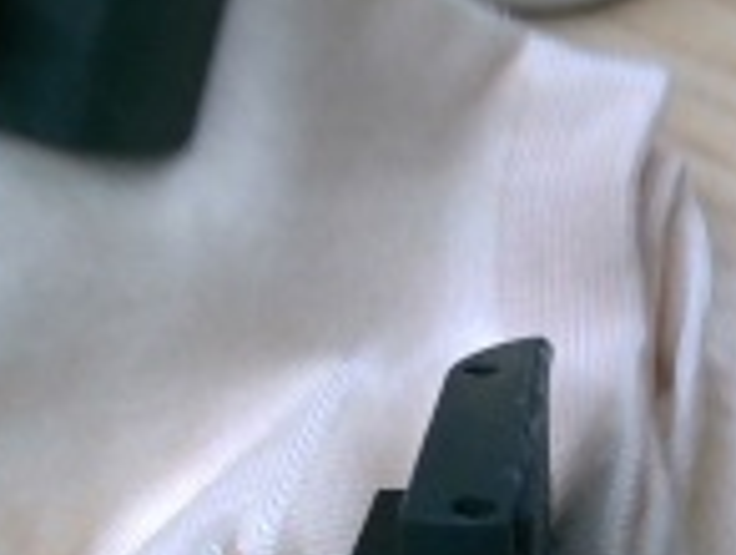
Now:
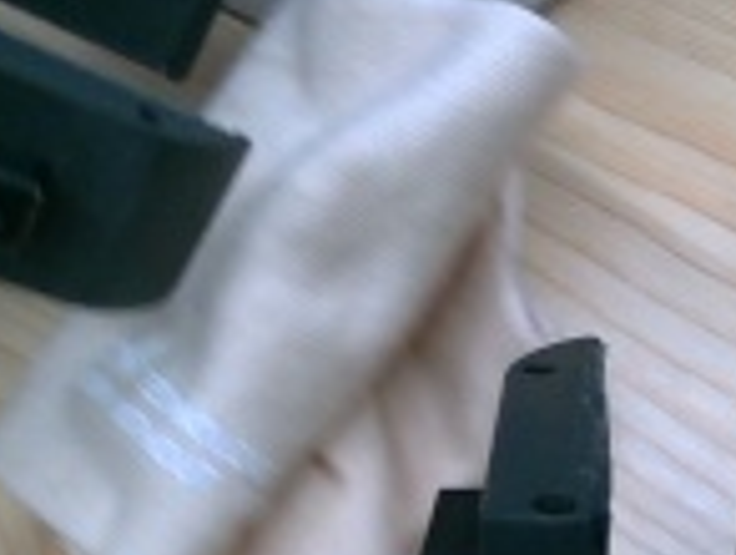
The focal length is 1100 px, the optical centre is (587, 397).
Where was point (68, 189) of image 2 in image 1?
moved
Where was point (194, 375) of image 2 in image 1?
moved
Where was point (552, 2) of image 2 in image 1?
out of view
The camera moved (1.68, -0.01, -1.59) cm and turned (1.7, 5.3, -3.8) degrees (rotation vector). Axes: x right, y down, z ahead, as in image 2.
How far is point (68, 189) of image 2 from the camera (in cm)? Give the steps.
Match in image 1: it moved, so can't triangulate
Estimated depth ≈ 11.0 cm
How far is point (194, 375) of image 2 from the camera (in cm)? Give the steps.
Match in image 1: it moved, so can't triangulate
Estimated depth ≈ 12.9 cm
